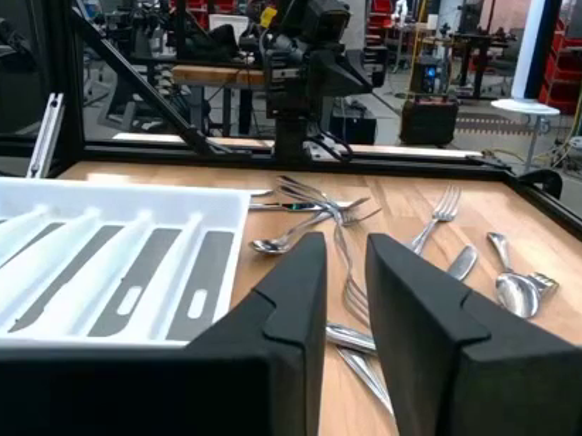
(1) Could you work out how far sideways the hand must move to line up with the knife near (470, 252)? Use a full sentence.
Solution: To be in line with the knife near (470, 252), the fingertips should slide 18.2 cm right.
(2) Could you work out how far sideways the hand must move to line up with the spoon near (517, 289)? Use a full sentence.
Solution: To be in line with the spoon near (517, 289), the fingertips should slide 20.0 cm right.
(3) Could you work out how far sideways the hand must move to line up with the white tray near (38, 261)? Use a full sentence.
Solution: To be in line with the white tray near (38, 261), the fingertips should slide 23.7 cm left.
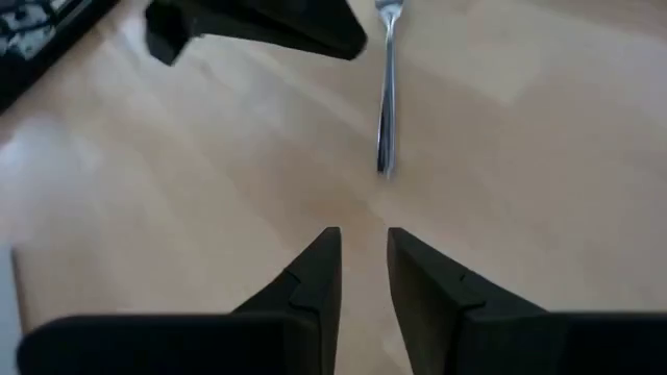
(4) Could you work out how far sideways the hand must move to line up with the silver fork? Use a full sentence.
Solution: To be in line with the silver fork, the fingertips should slide 2.3 cm right.
